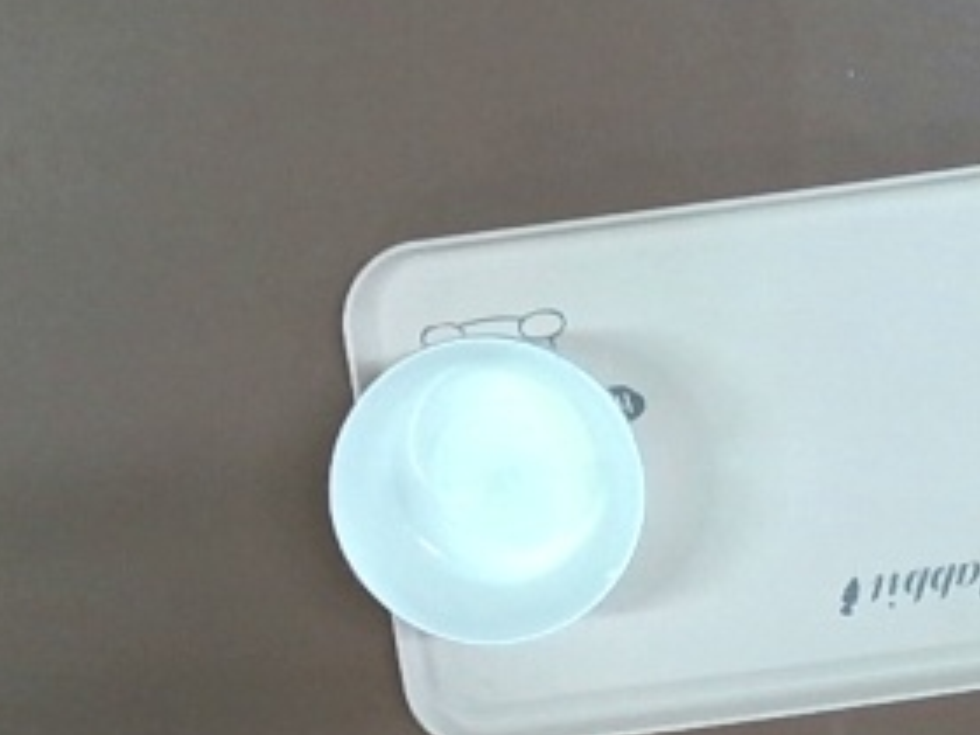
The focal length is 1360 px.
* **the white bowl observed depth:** 55.4 cm.
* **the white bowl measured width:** 11.9 cm.
